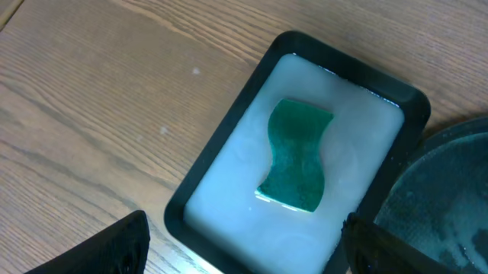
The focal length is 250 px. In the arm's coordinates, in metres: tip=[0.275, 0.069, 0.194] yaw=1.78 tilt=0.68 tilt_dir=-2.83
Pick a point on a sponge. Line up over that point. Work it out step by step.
Sponge: pixel (296, 154)
Where the gripper would land: (258, 203)
Error right in the picture ≈ 0.041 m
Error up in the picture ≈ 0.053 m
Picture right, in the arm's axes = (cos(yaw), sin(yaw)) = (cos(1.78), sin(1.78)) = (-0.208, 0.978)
Picture up, in the arm's axes = (-sin(yaw), cos(yaw)) = (-0.978, -0.208)
Move = error right × picture right + error up × picture up = 0.041 × (-0.208, 0.978) + 0.053 × (-0.978, -0.208) = (-0.060, 0.029) m
New position = tip + move = (0.275, 0.069) + (-0.060, 0.029) = (0.215, 0.098) m
Length of the move = √((-0.060)² + 0.029²) = 0.067 m
Lined up before the move (within 0.02 m)? 0.067 ≥ 0.02, so no
